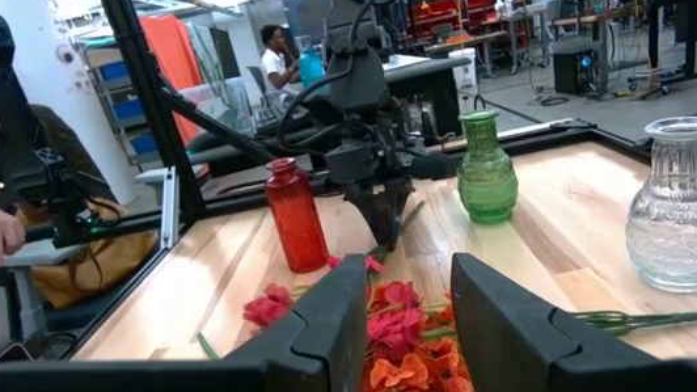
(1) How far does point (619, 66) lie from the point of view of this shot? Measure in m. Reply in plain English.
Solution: The distance from the camera to point (619, 66) is 4.63 metres.
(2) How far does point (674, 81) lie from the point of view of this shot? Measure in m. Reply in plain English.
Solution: The distance from the camera to point (674, 81) is 4.22 metres.
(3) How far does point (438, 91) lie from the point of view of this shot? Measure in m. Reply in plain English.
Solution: The distance from the camera to point (438, 91) is 1.22 metres.
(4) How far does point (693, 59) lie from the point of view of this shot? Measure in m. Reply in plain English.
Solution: The distance from the camera to point (693, 59) is 4.03 metres.
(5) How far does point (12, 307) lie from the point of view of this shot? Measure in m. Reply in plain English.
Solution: The distance from the camera to point (12, 307) is 1.16 metres.
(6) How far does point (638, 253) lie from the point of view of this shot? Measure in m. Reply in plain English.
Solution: The distance from the camera to point (638, 253) is 0.34 metres.
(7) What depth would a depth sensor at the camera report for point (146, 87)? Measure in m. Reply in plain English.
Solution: Looking through the camera, point (146, 87) is about 0.71 metres away.
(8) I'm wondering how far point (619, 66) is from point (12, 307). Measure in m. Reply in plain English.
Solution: The estimated distance from point (619, 66) to point (12, 307) is 5.57 metres.
